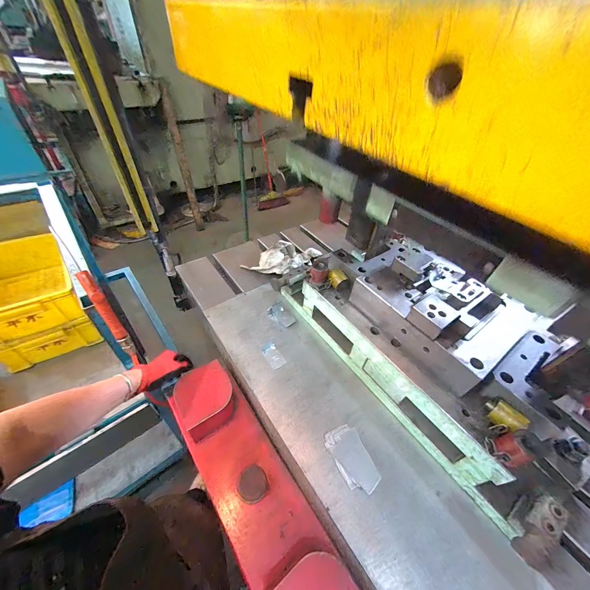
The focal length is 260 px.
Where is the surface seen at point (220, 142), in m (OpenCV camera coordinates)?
(-0.643, -1.325, 2.282)

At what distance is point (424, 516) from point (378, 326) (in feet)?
1.10

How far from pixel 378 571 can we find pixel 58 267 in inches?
47.77

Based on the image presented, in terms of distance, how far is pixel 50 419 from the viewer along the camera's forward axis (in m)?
0.37

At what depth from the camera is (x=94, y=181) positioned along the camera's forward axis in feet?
6.88

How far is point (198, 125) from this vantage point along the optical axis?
7.225 ft

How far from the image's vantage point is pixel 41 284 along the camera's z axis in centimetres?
89.4

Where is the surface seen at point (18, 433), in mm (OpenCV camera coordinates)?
(-355, 178, 338)

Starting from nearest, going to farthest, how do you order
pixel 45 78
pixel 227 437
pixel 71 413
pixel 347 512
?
pixel 71 413 < pixel 347 512 < pixel 227 437 < pixel 45 78

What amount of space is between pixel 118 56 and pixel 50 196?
1.57 m

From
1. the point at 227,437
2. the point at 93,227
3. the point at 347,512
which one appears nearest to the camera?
the point at 347,512

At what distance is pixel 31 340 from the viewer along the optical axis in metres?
0.75

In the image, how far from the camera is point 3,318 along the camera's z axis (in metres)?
0.66

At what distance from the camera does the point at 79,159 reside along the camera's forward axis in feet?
6.41

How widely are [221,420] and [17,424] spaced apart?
1.165 ft

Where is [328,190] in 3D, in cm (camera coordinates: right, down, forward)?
(6.0, -18.6, 46.9)

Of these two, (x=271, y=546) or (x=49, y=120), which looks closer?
(x=271, y=546)

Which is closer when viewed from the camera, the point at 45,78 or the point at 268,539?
the point at 268,539

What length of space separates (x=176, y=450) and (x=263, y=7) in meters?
1.56

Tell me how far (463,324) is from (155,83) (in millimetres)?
2578

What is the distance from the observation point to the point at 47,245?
0.87 meters

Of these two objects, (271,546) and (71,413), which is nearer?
(71,413)

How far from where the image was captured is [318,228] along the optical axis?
1046 millimetres
